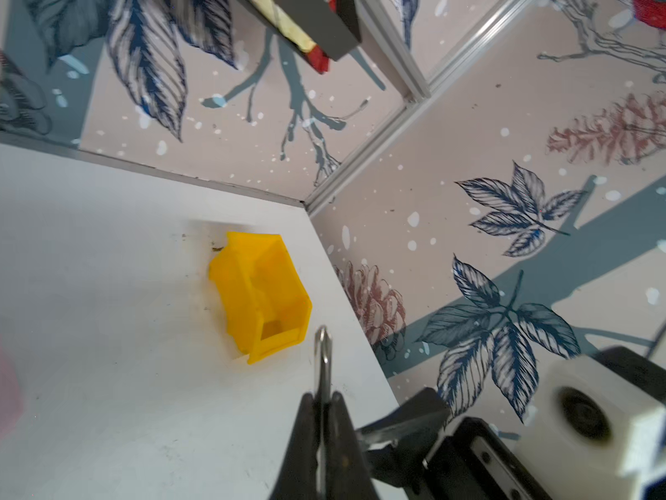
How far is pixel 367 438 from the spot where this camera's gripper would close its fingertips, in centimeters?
8.6

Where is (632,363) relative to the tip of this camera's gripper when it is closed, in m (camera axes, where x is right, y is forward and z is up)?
(0.132, 0.031, 0.004)

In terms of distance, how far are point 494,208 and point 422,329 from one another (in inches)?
11.96

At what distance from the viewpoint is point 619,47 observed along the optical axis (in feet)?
1.642

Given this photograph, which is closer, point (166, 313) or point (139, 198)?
point (166, 313)

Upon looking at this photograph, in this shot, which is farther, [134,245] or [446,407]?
[134,245]

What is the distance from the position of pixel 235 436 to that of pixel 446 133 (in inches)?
27.13

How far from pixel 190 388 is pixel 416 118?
70.5 cm

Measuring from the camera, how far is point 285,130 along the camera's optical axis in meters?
0.610

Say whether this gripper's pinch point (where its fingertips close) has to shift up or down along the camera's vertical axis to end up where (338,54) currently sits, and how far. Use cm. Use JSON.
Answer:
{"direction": "up", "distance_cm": 26.7}

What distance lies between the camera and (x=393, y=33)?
1.571 feet

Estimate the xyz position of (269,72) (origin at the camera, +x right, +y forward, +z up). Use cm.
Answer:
(-11.3, 48.5, 29.4)

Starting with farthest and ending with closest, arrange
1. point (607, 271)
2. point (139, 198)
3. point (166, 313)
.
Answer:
1. point (607, 271)
2. point (139, 198)
3. point (166, 313)

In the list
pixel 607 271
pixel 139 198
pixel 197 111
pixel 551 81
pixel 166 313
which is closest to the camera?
pixel 166 313

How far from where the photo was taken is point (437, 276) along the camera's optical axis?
0.677 m

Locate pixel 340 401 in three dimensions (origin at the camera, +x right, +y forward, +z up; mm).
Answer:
(2, 87, -43)

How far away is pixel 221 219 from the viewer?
1.778 ft

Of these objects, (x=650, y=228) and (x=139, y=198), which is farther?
(x=650, y=228)

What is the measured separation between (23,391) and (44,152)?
0.300 m

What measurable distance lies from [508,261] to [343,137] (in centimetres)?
45.8

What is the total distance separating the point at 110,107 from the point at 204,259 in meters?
0.253

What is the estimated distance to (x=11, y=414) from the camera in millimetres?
212

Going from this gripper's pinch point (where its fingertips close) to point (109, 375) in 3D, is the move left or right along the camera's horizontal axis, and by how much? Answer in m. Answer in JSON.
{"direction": "left", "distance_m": 0.236}

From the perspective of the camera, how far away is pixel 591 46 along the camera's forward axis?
0.521 meters

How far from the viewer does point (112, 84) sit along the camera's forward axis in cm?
38.0

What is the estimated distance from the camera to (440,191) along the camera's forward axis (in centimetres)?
67.2

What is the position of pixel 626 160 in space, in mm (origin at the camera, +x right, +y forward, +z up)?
(495, 495, 143)
